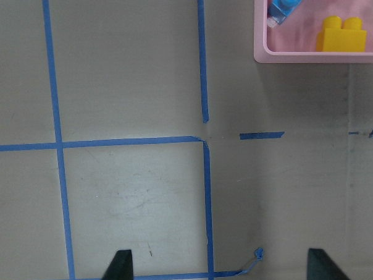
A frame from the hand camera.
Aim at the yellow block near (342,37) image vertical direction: up
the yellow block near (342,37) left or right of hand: right
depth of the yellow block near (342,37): 43 cm
